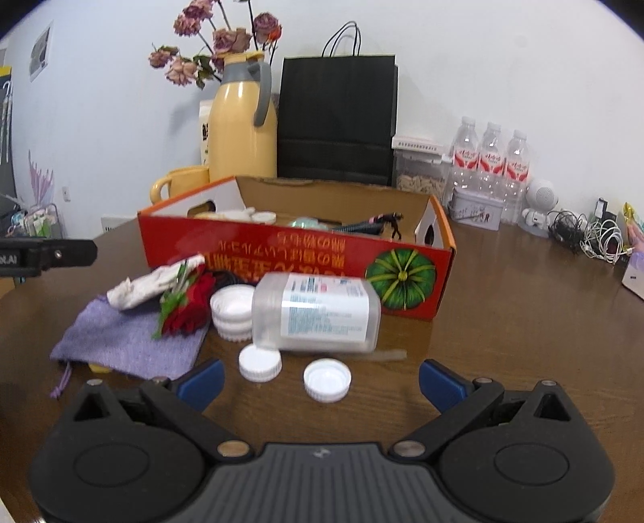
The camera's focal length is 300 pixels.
- For my depth test, please say which of the spot at pixel (368, 60) and the spot at pixel (476, 256) is the farther object. Reply in plain English.
- Of the spot at pixel (368, 60) and the spot at pixel (476, 256), the more distant from the viewpoint is the spot at pixel (368, 60).
- So how far away from us is the spot at pixel (381, 258) in this picture? Reply in plain English.
- Seen from the camera, the spot at pixel (381, 258) lies at a depth of 233 millimeters.
- Depth of the spot at pixel (127, 319) from the viewer? Reply in plain English.
- In camera coordinates, the spot at pixel (127, 319) has a depth of 222 millimeters.
- distance camera the spot at pixel (253, 92)
Reply in plain English.
- Along the camera's viewing axis, the spot at pixel (253, 92) is 448 millimeters out.
- What distance is the spot at pixel (244, 116) from the camera at? Reply in plain English.
- The camera sees the spot at pixel (244, 116) at a depth of 457 millimeters.
- What depth would a depth sensor at the camera report for the spot at pixel (357, 172)? Reply in plain English.
- The estimated depth of the spot at pixel (357, 172) from the camera is 579 millimeters.
